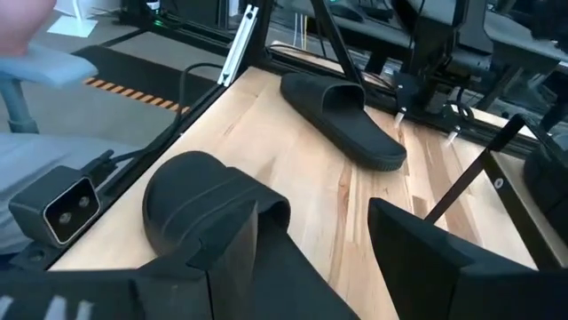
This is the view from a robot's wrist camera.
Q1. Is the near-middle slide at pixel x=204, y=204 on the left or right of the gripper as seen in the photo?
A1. left

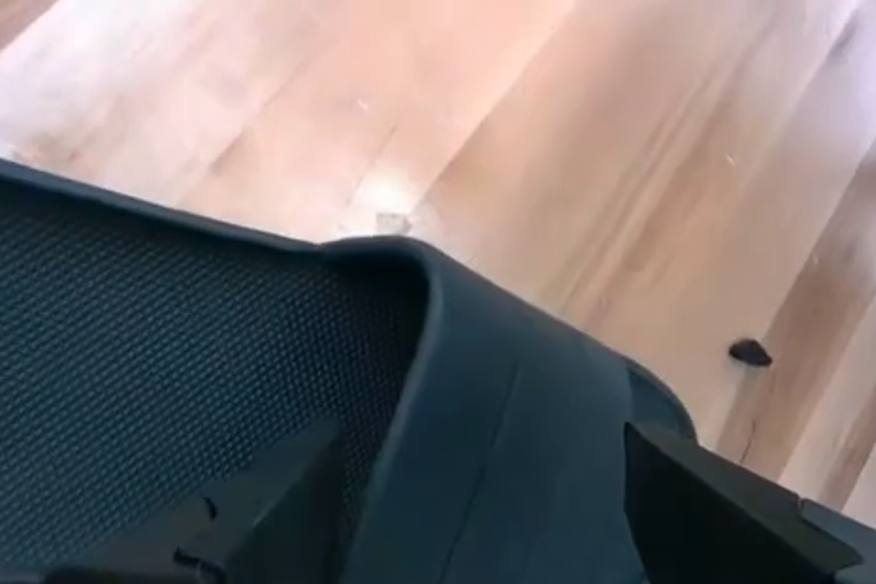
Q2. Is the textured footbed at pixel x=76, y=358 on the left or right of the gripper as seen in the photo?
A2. left

